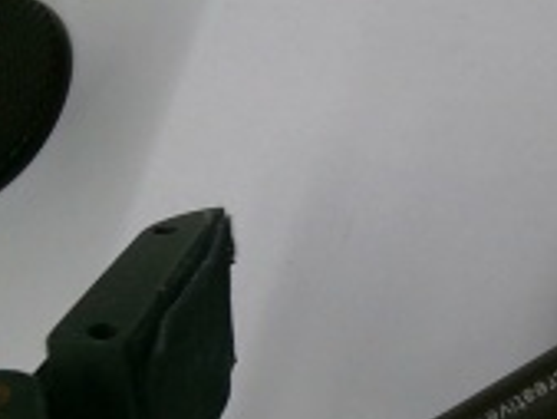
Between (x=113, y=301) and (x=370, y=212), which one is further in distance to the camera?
(x=370, y=212)

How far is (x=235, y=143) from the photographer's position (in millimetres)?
209

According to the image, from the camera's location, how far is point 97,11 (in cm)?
25.6

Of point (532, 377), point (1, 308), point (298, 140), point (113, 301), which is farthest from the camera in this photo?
point (1, 308)

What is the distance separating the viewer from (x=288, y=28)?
216 millimetres

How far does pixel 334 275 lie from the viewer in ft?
0.587

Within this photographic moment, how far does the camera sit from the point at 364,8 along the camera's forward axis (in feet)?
0.677

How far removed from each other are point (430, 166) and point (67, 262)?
0.363 feet

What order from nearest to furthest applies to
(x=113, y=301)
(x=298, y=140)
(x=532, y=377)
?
(x=113, y=301)
(x=532, y=377)
(x=298, y=140)

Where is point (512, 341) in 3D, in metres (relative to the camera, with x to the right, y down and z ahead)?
(0.052, 0.029, 0.153)

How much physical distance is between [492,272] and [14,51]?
160 mm

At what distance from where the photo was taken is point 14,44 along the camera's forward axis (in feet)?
0.772

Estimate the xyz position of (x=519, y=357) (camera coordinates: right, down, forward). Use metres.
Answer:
(0.053, 0.033, 0.150)

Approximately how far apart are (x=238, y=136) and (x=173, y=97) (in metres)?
0.029

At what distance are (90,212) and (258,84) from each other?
6.3 centimetres

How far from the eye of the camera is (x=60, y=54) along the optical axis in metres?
0.250

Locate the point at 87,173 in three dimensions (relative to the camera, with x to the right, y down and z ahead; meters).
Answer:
(-0.057, -0.011, 0.231)

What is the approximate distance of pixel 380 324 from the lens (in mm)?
168

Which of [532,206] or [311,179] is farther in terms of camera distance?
[311,179]

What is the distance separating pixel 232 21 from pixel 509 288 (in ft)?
0.399

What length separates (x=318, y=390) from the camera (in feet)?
0.556

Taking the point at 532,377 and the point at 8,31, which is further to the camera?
the point at 8,31

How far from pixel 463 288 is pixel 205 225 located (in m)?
0.083
